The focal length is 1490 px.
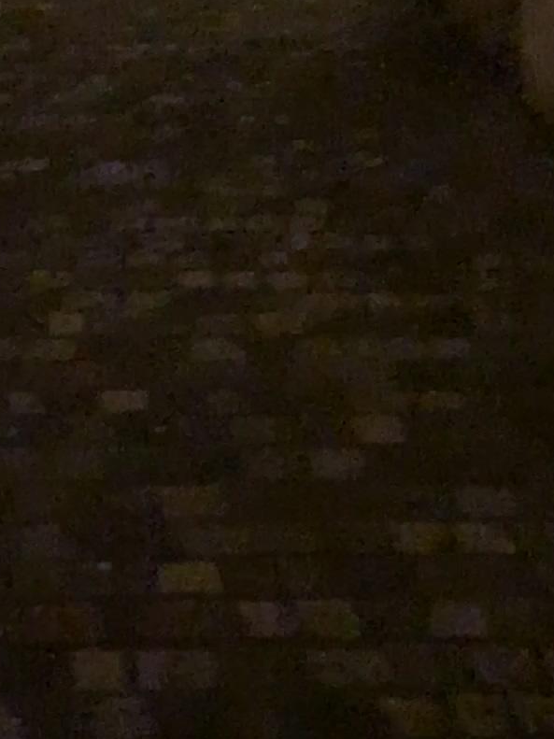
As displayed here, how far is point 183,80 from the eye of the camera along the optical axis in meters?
4.09

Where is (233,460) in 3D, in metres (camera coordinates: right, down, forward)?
(-0.07, 0.14, 2.38)

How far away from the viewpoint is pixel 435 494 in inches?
91.8

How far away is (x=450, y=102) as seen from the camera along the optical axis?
4.13m

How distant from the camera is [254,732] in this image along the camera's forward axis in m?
1.82

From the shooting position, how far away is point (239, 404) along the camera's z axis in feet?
8.35

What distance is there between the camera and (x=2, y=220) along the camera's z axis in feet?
10.5

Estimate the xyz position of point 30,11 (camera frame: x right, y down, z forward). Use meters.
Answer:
(-0.80, -1.16, 4.74)

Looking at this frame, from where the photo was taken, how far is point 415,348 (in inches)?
109

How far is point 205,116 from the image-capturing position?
3869mm

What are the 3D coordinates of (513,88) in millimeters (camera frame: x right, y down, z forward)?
(654, -783, 4218)

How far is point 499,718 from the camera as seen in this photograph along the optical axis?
1.88 m
